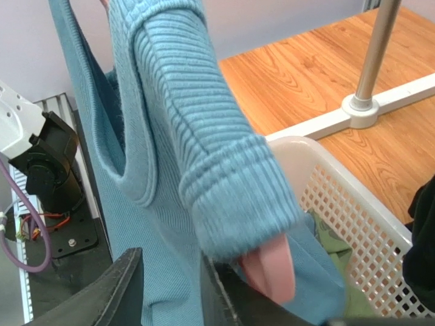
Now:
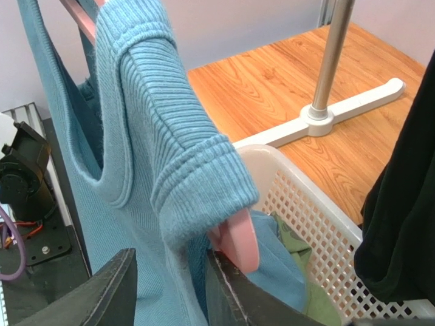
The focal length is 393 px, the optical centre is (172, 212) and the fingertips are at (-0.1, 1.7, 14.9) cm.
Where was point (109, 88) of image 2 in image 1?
[125, 72]
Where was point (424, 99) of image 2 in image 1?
out of view
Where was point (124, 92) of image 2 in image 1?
[141, 77]
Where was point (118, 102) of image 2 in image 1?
[135, 90]
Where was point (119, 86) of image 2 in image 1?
[134, 70]
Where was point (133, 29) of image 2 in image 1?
out of view
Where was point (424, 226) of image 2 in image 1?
out of view
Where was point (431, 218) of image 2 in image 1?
out of view
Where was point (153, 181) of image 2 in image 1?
[178, 182]
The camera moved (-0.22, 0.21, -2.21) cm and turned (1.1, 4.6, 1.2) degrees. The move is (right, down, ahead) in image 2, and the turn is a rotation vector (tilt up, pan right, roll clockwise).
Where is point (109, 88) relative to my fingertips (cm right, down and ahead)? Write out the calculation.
Same point in image 1: (125, 72)
Lens distortion: small
Corrected for the turn = (125, 72) rotated by (-1.1, -4.6, -1.2) degrees = (90, 80)
Shift in x = 90 − 109 = -19 px
Pixels from centre = 90 − 172 = -82 px
Depth = (focal length × move right − pixels from centre × move ahead) ÷ shift = (393 × (-0.22) − (-82) × (-2.21)) ÷ (-19) = (-86.46 − 181.22) ÷ (-19) = -267.68 ÷ (-19) = 14.1 cm
Right of the camera = (x − centre x) × depth ÷ focal length = (109 − 172) × 14.1 ÷ 393 = -2.3 cm
Down from the camera = (y − centre y) × depth ÷ focal length = (88 − 212) × 14.1 ÷ 393 = -4.4 cm
Offset = (right, down, depth) − fingertips = (-2.3, -4.4, 14.1) − (-0.1, 1.7, 14.9) = (-2.2, -6.1, -0.8) cm
Would the fingertips close on that exact spot? no
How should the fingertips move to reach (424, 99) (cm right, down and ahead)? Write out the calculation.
Same point in image 1: out of view, so can't triangulate
Depth ≈ 24.0 cm
Right of the camera = (x − centre x) × depth ÷ focal length = (424 − 172) × 24.0 ÷ 393 = 15.4 cm
Down from the camera = (y − centre y) × depth ÷ focal length = (99 − 212) × 24.0 ÷ 393 = -6.9 cm
Offset = (right, down, depth) − fingertips = (15.4, -6.9, 24.0) − (-0.1, 1.7, 14.9) = (15.5, -8.6, 9.1) cm
Would the fingertips close on that exact spot? no
